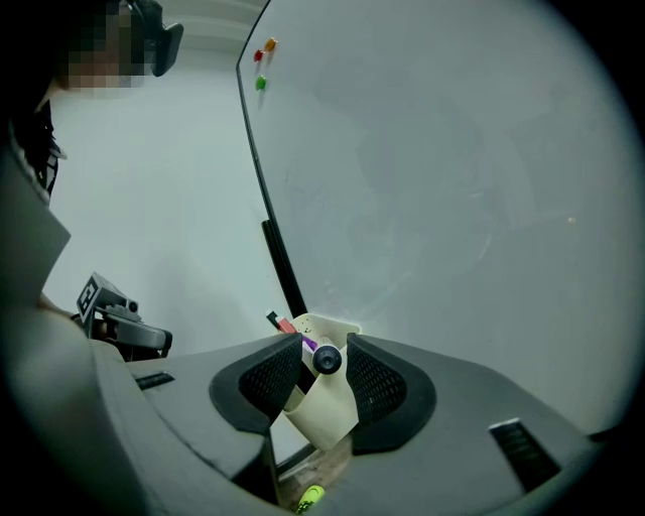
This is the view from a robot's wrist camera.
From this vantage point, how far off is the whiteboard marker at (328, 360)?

8.4 centimeters.

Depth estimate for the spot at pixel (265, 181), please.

22.5 centimeters.

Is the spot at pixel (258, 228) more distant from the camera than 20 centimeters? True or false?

True.

